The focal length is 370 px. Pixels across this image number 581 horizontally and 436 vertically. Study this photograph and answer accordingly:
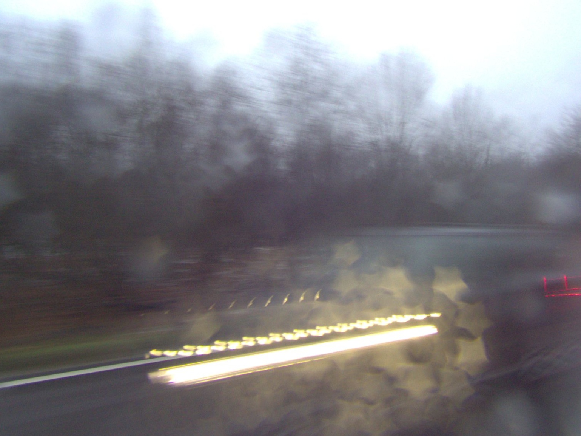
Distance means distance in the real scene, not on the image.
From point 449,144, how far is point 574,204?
16.4m

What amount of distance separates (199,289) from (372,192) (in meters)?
10.5

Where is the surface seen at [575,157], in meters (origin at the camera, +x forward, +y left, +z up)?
(27.33, -21.28, 4.32)

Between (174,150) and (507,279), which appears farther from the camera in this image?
(174,150)

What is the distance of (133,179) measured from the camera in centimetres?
861

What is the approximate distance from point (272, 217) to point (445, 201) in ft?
38.6

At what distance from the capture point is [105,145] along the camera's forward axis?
26.5 feet

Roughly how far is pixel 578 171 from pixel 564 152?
217 centimetres

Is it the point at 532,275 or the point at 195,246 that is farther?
the point at 195,246

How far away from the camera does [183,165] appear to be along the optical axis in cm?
1004

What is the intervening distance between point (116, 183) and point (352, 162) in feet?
50.2

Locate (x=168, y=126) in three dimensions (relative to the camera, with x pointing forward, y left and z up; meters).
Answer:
(10.40, 3.36, 2.44)

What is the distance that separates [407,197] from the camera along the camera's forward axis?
65.8ft

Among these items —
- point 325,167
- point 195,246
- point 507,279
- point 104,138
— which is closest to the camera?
point 507,279

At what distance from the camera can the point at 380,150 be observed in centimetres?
1814

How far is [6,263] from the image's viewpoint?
465 inches

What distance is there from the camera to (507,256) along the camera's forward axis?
14.6ft

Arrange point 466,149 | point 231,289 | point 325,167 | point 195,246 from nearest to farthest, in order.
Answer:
point 195,246, point 231,289, point 325,167, point 466,149

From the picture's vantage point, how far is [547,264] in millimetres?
3518

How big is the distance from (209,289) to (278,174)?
19.3 ft

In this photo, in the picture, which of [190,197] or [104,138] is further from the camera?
[190,197]

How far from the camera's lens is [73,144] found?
770 cm

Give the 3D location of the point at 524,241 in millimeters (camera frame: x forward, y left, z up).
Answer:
(4241, -2714, -266)
